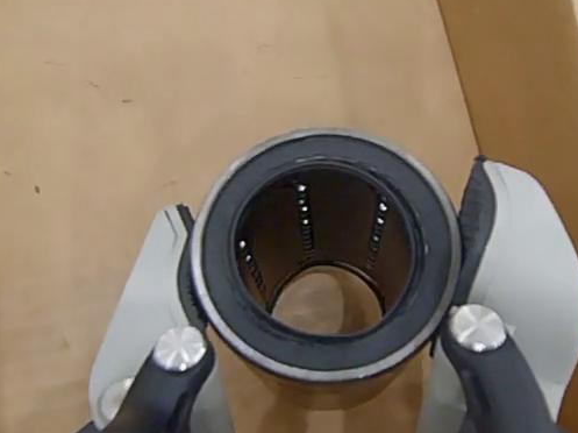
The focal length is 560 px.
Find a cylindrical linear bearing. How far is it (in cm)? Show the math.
Location: (321, 349)
Edge pixels: (265, 372), (386, 144)
Size in the image = sqrt((386 - 265)^2 + (372 - 144)^2) = 258 px
Actual size: about 5.1 cm
Distance from the camera = focal length * actual size / size in the image = 560 * 5.1 / 258 = 11.1 cm
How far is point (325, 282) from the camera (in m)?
0.182
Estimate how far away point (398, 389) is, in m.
0.180
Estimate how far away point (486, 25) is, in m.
0.182
